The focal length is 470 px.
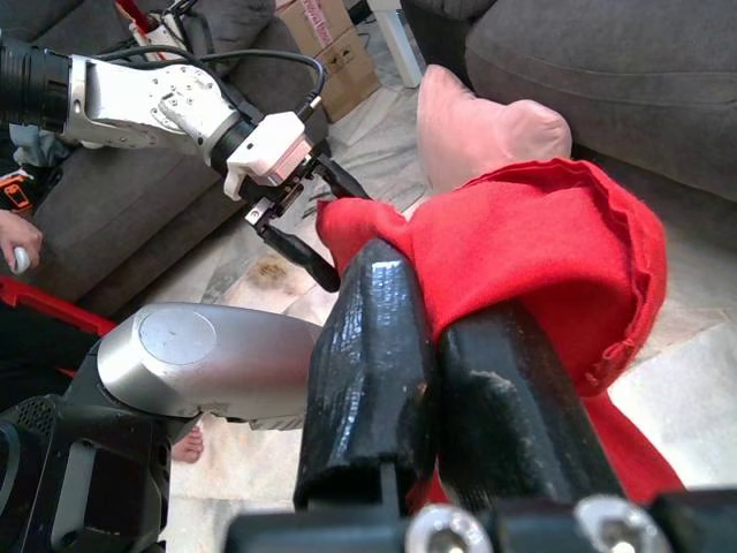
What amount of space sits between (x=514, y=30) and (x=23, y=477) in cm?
85.7

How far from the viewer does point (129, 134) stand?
0.363m

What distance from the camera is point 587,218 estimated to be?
72mm

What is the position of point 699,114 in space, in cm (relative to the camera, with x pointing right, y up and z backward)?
(41.1, 19.3, -57.8)

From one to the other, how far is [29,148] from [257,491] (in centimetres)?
109.0

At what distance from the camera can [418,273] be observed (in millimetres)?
68

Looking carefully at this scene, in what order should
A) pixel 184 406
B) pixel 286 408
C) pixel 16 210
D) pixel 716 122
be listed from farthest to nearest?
pixel 16 210 → pixel 716 122 → pixel 286 408 → pixel 184 406

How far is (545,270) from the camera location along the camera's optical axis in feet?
0.209

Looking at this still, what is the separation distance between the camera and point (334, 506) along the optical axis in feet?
0.223

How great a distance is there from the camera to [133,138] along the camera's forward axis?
37.0cm

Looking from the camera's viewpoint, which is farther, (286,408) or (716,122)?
(716,122)

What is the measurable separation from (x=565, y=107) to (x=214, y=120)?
61.6 centimetres

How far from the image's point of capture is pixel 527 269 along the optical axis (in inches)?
2.51

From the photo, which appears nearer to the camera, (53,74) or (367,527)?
(367,527)

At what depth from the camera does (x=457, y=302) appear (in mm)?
62

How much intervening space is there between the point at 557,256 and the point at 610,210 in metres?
0.016

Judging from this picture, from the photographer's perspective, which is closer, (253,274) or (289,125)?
(289,125)

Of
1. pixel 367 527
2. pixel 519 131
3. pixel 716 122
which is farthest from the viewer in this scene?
pixel 519 131

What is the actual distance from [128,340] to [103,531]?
111 mm

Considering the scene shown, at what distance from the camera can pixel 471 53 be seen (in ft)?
2.838

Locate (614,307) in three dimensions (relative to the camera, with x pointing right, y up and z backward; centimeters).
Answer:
(3.6, -0.5, -6.8)

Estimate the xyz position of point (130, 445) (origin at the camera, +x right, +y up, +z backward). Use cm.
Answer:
(-13.7, -10.0, -26.4)

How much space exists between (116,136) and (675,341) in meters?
0.784
